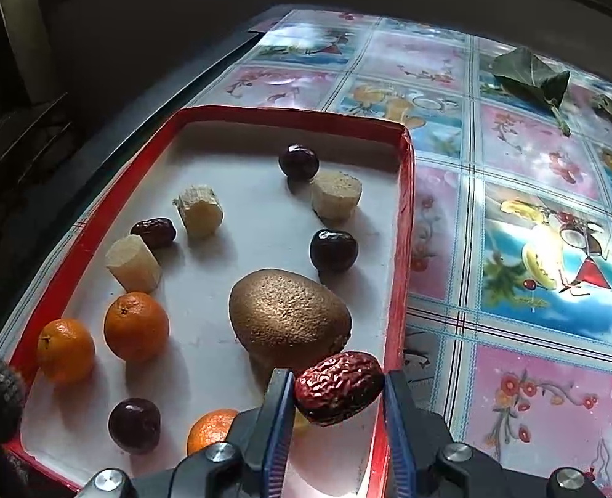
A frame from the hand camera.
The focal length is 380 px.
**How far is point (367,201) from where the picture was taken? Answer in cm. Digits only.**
26.6

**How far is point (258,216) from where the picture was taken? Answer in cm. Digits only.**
26.0

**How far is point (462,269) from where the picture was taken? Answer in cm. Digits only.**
22.9

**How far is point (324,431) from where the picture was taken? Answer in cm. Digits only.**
16.6

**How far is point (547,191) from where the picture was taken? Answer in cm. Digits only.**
27.7

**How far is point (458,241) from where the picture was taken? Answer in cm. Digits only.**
24.4

